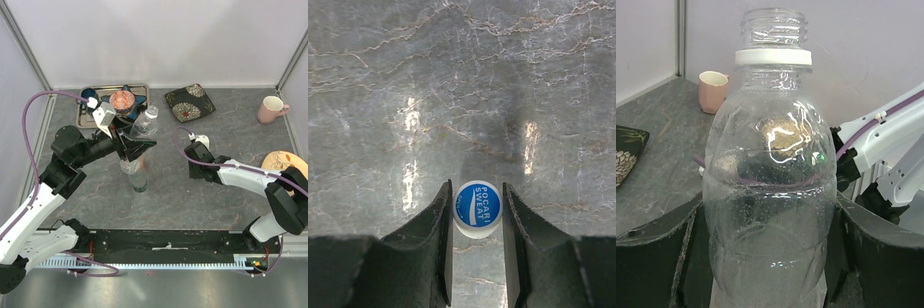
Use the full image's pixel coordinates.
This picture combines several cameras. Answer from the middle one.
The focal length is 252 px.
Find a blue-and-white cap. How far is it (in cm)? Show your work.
Pixel: (477, 206)
Edge pixels: (477, 180), (477, 238)
Apparent size = 238 - 180 = 58 px
Actual size ≈ 3.2 cm
Distance = focal length × actual size / apparent size = 252 × 3.2 / 58 = 13.9 cm
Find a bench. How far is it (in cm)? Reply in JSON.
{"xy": [536, 96], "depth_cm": 15.6}
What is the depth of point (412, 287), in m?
0.056
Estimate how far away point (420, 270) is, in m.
0.052
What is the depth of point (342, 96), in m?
0.162
